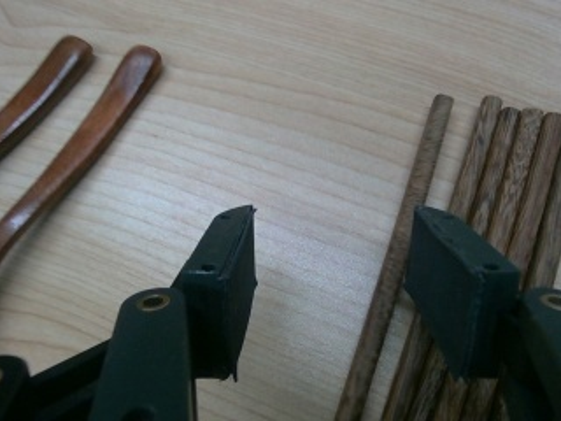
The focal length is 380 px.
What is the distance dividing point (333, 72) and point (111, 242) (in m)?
0.10

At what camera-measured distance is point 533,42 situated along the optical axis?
0.14 m

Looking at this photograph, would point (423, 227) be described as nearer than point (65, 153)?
Yes

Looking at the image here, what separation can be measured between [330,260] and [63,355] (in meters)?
0.09

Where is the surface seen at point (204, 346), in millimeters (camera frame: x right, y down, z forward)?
(-14, 26, 73)

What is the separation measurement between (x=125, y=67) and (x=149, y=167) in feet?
0.15

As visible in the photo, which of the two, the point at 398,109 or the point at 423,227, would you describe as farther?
the point at 398,109

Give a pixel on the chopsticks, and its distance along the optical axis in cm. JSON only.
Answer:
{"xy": [511, 176], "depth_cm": 11.7}

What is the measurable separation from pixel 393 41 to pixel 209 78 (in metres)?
0.08

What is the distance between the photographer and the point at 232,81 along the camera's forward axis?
0.15m

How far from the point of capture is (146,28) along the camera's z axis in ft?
0.56

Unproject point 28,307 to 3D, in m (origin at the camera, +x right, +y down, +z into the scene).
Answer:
(-0.082, 0.032, 0.128)

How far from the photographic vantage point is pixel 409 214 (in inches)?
4.83

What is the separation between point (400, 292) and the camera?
115 mm

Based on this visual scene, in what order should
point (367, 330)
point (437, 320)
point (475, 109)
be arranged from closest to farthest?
point (437, 320) < point (367, 330) < point (475, 109)

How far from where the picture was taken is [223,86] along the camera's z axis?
0.15m

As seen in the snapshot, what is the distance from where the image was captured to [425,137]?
13.2 centimetres

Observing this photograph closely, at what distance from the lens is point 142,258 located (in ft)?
0.42
